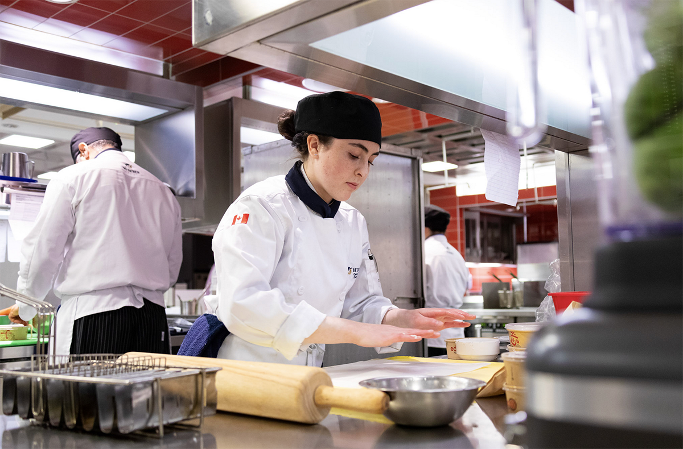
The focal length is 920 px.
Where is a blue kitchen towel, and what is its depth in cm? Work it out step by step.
Pixel: (204, 337)
Edges: (178, 354), (221, 321)
Apparent size = sqrt((221 - 178)^2 + (354 - 321)^2) = 54 px
Actual size ≈ 12.1 cm
Distance = focal length * actual size / apparent size = 920 * 12.1 / 54 = 206.1 cm
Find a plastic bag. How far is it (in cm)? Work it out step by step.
Pixel: (547, 301)
Edges: (543, 322), (558, 258)
Apparent size = sqrt((558 - 543)^2 + (322 - 258)^2) = 66 px
Actual size ≈ 16.9 cm
Distance = focal length * actual size / apparent size = 920 * 16.9 / 66 = 235.6 cm
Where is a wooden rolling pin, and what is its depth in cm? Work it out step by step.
Pixel: (279, 389)
Edges: (125, 354), (385, 409)
Apparent size = sqrt((385 - 125)^2 + (409 - 354)^2) = 266 px
Actual size ≈ 43.7 cm
Distance = focal length * actual size / apparent size = 920 * 43.7 / 266 = 151.1 cm
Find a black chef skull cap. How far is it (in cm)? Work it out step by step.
Pixel: (339, 116)
Edges: (296, 109), (381, 123)
Apparent size = sqrt((381 - 296)^2 + (123 - 109)^2) = 86 px
Actual size ≈ 19.5 cm
Distance = focal length * actual size / apparent size = 920 * 19.5 / 86 = 208.6 cm
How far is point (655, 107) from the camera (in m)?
1.171
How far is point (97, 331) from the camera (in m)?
2.811
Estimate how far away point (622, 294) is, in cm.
113.8
